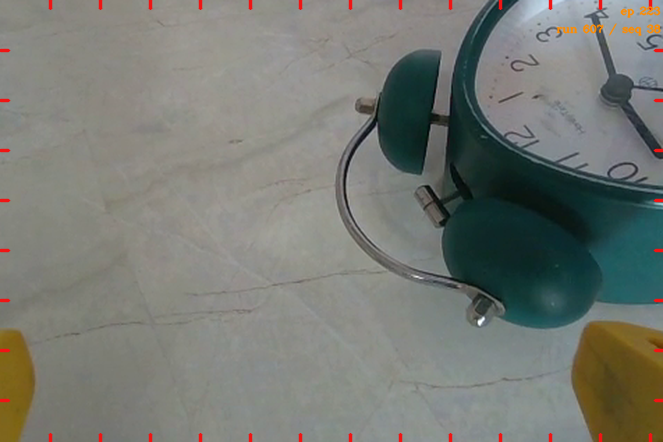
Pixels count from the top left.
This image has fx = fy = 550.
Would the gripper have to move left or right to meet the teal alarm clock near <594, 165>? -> right
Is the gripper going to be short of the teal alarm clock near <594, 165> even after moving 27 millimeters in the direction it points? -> yes
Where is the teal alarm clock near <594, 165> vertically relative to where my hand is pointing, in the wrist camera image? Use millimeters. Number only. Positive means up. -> 17
